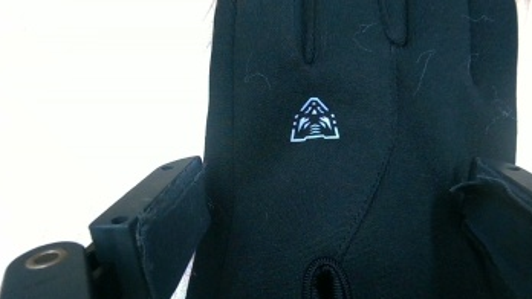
Question: The small pale triangular logo near [315, 121] to the glove near [355, 199], how far?
Answer: Roughly 2.8 cm

Question: At what distance from the camera does the glove near [355, 199] appear?
Answer: Roughly 9.6 cm

Question: The small pale triangular logo near [315, 121]: how wide?
Answer: Roughly 1.3 cm

